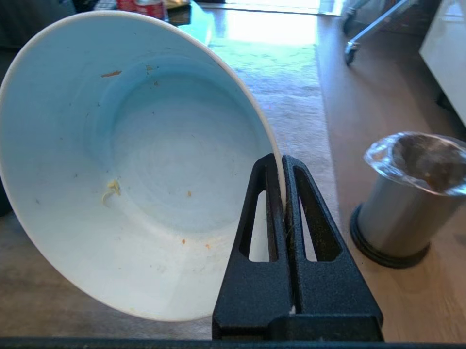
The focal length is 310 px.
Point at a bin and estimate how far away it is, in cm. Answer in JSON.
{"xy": [408, 213], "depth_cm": 73.3}
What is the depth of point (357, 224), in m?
0.936
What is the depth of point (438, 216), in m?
0.724
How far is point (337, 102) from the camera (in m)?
1.409
